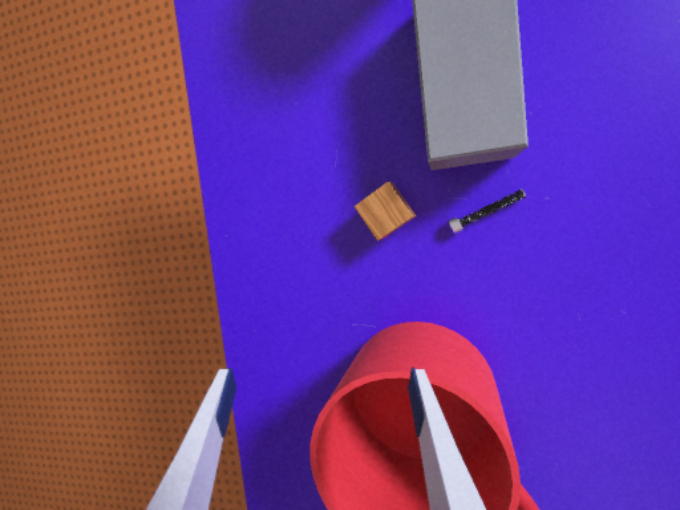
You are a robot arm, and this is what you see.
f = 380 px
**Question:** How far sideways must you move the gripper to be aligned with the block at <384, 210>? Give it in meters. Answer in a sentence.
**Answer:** The TCP must translate sideways to align with the block at <384, 210>, by 0.032 meters to the right.

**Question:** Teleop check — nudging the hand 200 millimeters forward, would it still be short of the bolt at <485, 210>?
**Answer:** no

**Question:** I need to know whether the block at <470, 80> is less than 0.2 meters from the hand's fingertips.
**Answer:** yes

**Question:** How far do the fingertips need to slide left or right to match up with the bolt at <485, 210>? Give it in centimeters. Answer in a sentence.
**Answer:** The left/right displacement of the bolt at <485, 210> relative to the tool tip is 8.8 centimeters to the right.

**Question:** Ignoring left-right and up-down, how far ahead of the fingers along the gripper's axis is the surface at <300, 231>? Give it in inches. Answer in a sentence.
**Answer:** The forward offset of the surface at <300, 231> from the gripper's fingertips along the approach axis is 5.1 inches.

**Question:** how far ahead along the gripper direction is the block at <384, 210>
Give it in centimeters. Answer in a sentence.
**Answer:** The approach depth from the fingertips to the block at <384, 210> is about 10.0 centimeters.

